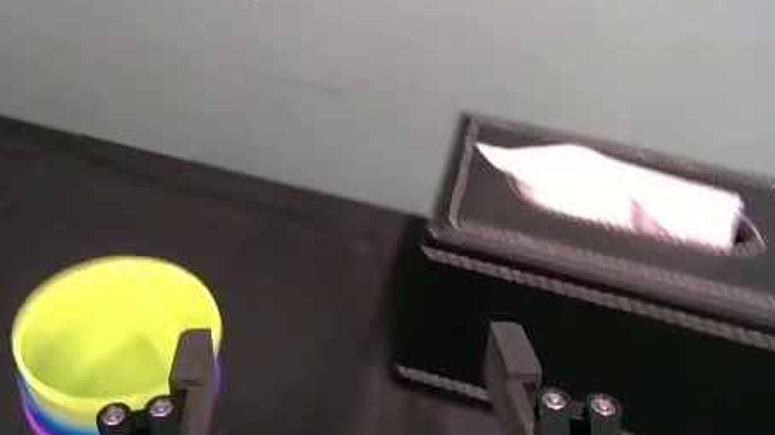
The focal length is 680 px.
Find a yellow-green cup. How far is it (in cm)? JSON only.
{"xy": [97, 332], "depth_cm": 24.5}
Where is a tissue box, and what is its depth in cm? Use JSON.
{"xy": [719, 346], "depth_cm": 26.9}
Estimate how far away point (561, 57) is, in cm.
64.2
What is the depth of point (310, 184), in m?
0.792
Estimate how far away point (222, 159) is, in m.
0.814
